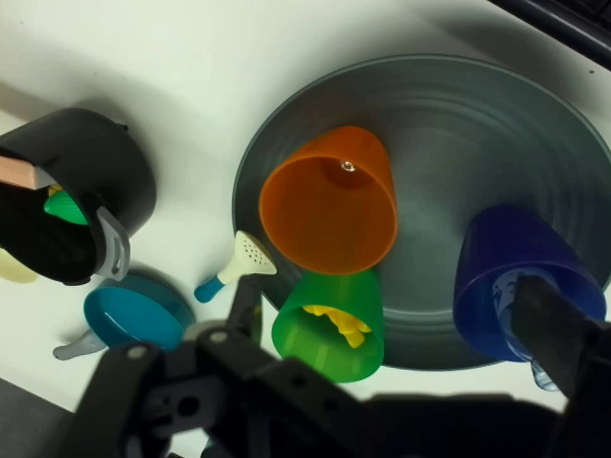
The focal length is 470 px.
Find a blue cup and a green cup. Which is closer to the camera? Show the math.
Blue cup: pixel (513, 254), depth ≈ 25.7 cm
Green cup: pixel (325, 331), depth ≈ 36.1 cm
Comparison: 25.7 < 36.1
Answer: blue cup
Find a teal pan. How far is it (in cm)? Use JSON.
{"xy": [137, 312], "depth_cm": 49.1}
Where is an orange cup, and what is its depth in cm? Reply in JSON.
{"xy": [328, 210], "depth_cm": 31.6}
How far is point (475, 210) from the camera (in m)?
0.320
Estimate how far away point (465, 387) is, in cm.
43.1
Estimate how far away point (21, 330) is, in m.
0.573
